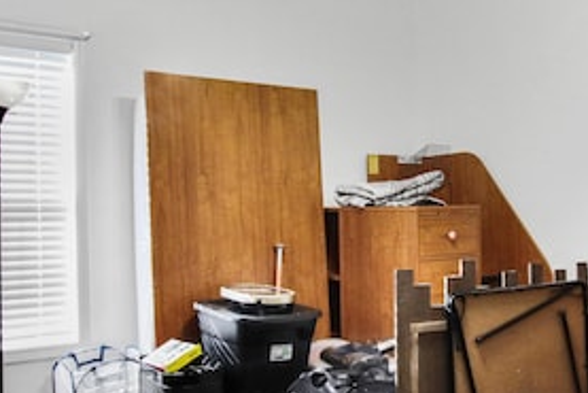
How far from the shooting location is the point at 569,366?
3.11 meters

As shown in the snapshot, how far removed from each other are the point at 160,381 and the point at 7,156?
138 centimetres

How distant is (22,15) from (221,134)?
3.54ft

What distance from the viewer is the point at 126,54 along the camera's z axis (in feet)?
12.1

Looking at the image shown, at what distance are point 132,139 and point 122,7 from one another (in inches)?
27.3

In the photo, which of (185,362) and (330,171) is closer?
(185,362)

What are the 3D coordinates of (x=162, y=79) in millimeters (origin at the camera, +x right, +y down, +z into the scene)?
(-642, -585, 3487)

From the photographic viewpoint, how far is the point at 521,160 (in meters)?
3.89

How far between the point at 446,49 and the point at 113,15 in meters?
2.13

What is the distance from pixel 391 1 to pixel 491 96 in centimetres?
107

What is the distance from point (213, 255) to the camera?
3518 mm

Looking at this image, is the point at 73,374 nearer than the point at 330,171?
Yes

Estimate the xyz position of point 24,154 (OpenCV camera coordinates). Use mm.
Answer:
(-1291, -202, 3464)

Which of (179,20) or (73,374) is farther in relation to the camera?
(179,20)

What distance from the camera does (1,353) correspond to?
3109 mm

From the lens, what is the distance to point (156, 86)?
3.47 meters

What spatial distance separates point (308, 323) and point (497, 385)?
2.97 ft

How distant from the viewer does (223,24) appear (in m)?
3.96

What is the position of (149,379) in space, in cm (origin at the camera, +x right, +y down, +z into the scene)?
(-62, 81, 302)

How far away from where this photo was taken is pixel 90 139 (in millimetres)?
3578

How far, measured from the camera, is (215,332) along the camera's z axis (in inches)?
125

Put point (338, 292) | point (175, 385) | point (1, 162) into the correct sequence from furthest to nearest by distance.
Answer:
point (338, 292)
point (1, 162)
point (175, 385)

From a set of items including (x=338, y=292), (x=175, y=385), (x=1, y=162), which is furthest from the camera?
(x=338, y=292)
